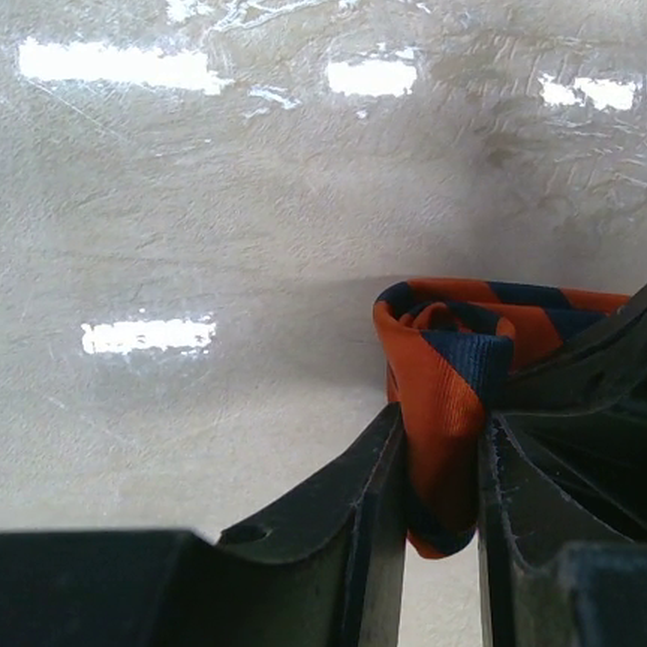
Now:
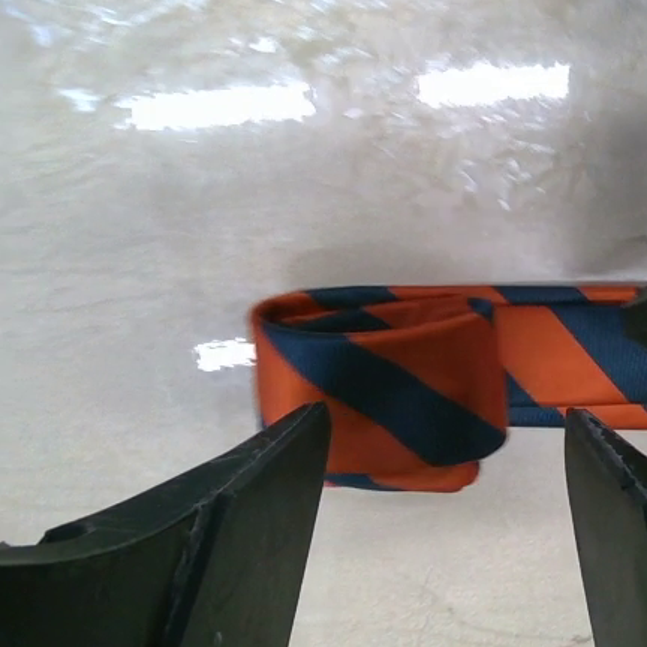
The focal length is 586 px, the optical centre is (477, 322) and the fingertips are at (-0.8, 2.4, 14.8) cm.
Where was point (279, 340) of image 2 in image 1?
[436, 335]
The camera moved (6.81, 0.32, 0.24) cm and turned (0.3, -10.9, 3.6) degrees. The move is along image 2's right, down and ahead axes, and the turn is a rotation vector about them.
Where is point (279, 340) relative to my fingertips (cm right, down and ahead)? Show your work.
In image 1: (436, 335)
Lens distortion: small
Corrected for the turn = (436, 335) rotated by (-0.3, 10.9, -3.6) degrees = (549, 337)
Shift in x = 549 − 279 = 270 px
Pixels from centre = 549 − 477 = 72 px
Depth = (focal length × move right − pixels from centre × move ahead) ÷ shift = (586 × 6.81 − 72 × 0.24) ÷ 270 = (3990.66 − 17.28) ÷ 270 = 3973.38 ÷ 270 = 14.7 cm
Right of the camera = (x − centre x) × depth ÷ focal length = (279 − 477) × 14.7 ÷ 586 = -5.0 cm
Down from the camera = (y − centre y) × depth ÷ focal length = (340 − 322) × 14.7 ÷ 586 = 0.5 cm
Offset = (right, down, depth) − fingertips = (-5.0, 0.5, 14.7) − (-0.8, 2.4, 14.8) = (-4.2, -1.9, -0.1) cm
Is that point where the fingertips would close? maybe
